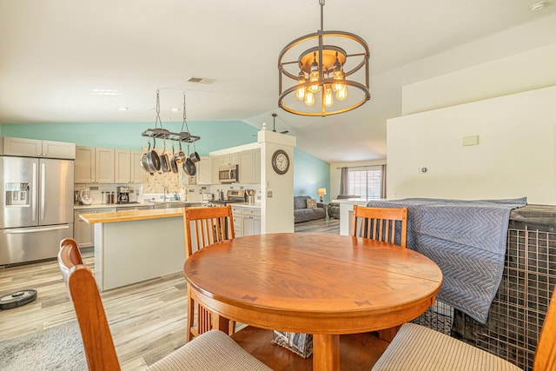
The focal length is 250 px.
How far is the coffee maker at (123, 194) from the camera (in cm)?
539.5
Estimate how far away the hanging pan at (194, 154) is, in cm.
372.3
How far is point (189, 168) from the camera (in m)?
3.666
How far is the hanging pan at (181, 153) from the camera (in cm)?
364.5
